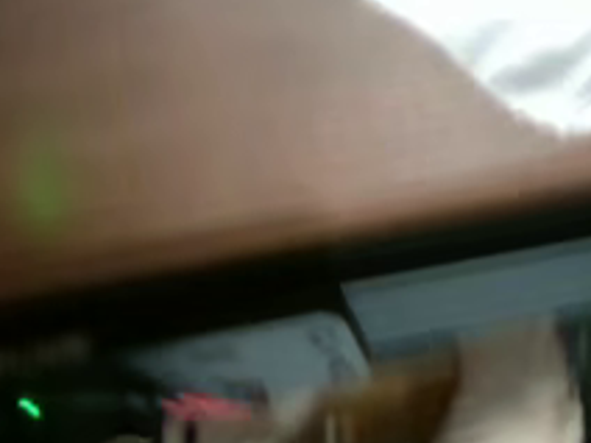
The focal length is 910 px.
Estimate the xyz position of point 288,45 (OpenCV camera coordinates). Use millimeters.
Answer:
(-1, -40, 210)

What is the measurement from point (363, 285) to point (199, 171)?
0.225 feet

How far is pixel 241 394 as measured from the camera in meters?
0.352

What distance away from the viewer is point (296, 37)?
0.208 metres

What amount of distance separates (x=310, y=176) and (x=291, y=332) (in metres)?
0.063

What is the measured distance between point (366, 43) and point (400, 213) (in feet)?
0.288

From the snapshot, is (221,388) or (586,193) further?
(221,388)

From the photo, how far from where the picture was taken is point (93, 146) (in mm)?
243

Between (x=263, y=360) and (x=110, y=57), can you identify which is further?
(x=263, y=360)

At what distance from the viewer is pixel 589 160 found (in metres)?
0.267

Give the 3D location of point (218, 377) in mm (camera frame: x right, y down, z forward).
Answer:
(-25, 54, 331)

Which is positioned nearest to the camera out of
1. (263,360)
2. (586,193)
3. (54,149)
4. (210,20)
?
(210,20)

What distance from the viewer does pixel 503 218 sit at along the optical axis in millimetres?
292

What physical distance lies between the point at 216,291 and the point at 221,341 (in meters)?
0.020

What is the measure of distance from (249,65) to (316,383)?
0.539 feet

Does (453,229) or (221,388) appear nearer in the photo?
(453,229)

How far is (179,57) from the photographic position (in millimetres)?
212

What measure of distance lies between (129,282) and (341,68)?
0.130 metres

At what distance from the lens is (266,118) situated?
0.236m

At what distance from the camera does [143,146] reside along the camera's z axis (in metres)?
0.244

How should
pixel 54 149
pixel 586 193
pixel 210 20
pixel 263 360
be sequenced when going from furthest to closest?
pixel 263 360
pixel 586 193
pixel 54 149
pixel 210 20

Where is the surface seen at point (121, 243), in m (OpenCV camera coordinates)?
(-0.051, 0.006, 0.292)

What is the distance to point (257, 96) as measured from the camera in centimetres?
22.7
